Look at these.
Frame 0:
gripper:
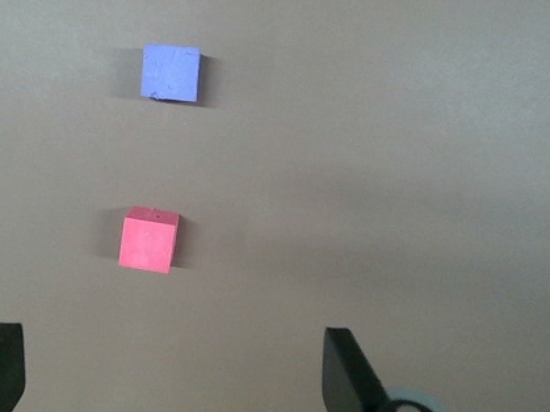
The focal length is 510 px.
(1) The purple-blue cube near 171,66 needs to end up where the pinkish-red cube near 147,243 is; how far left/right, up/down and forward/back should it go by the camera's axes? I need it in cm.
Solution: left 2.9 cm / down 20.0 cm / forward 2.5 cm
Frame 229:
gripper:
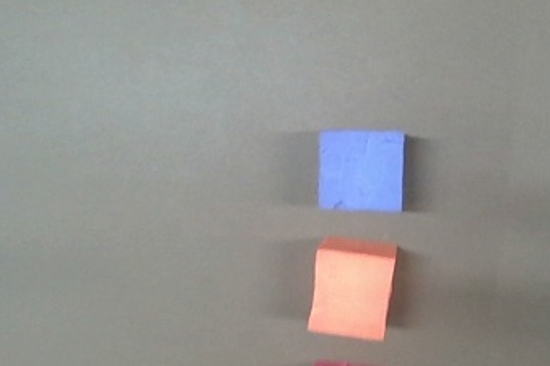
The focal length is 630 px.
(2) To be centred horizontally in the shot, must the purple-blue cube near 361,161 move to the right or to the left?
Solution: left
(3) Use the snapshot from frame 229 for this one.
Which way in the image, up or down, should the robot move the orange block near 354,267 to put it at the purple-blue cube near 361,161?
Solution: up
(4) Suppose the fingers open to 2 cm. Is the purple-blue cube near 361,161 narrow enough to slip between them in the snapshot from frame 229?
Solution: no
